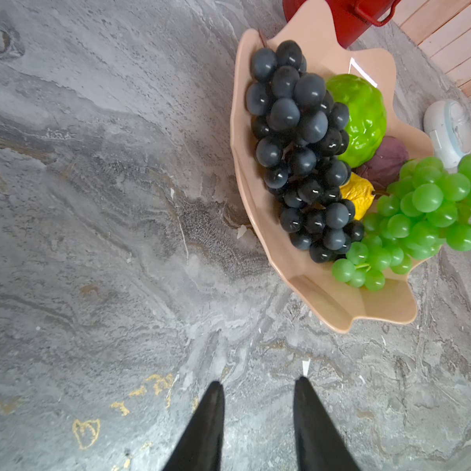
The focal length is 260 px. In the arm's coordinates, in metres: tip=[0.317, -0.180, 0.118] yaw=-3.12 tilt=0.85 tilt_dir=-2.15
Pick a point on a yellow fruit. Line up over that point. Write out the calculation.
Yellow fruit: pixel (358, 188)
Going straight down, the gripper lands at: (171, 351)
Gap right in the picture ≈ 0.137 m
Gap up in the picture ≈ 0.120 m
Picture right, in the arm's axes = (cos(yaw), sin(yaw)) = (cos(-3.12), sin(-3.12)) = (-1.000, -0.022)
Picture up, in the arm's axes = (-sin(yaw), cos(yaw)) = (0.022, -1.000)
Move = gap right * picture right + gap up * picture up = 0.137 * (-1.000, -0.022) + 0.120 * (0.022, -1.000) = (-0.134, -0.123) m
New position = tip + move = (0.317, -0.180) + (-0.134, -0.123) = (0.183, -0.303) m
Distance to move = sqrt((-0.134)^2 + (-0.123)^2) = 0.182 m
Already lined up (within 0.02 m)? 0.182 >= 0.02, so no
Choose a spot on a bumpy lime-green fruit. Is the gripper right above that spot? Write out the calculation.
Bumpy lime-green fruit: pixel (351, 89)
Going straight down, the gripper lands at: (171, 351)
Gap right in the picture ≈ 0.110 m
Gap up in the picture ≈ 0.187 m
Picture right, in the arm's axes = (cos(yaw), sin(yaw)) = (cos(-3.12), sin(-3.12)) = (-1.000, -0.022)
Picture up, in the arm's axes = (-sin(yaw), cos(yaw)) = (0.022, -1.000)
Move = gap right * picture right + gap up * picture up = 0.110 * (-1.000, -0.022) + 0.187 * (0.022, -1.000) = (-0.106, -0.189) m
New position = tip + move = (0.317, -0.180) + (-0.106, -0.189) = (0.211, -0.369) m
Distance to move = sqrt((-0.106)^2 + (-0.189)^2) = 0.217 m
Lined up (within 0.02 m)? 0.217 >= 0.02, so no
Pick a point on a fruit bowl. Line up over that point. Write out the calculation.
Fruit bowl: pixel (311, 18)
Going straight down, the gripper lands at: (171, 351)
Gap right in the picture ≈ 0.076 m
Gap up in the picture ≈ 0.237 m
Picture right, in the arm's axes = (cos(yaw), sin(yaw)) = (cos(-3.12), sin(-3.12)) = (-1.000, -0.022)
Picture up, in the arm's axes = (-sin(yaw), cos(yaw)) = (0.022, -1.000)
Move = gap right * picture right + gap up * picture up = 0.076 * (-1.000, -0.022) + 0.237 * (0.022, -1.000) = (-0.071, -0.239) m
New position = tip + move = (0.317, -0.180) + (-0.071, -0.239) = (0.246, -0.419) m
Distance to move = sqrt((-0.071)^2 + (-0.239)^2) = 0.249 m
Already lined up (within 0.02 m)? 0.249 >= 0.02, so no
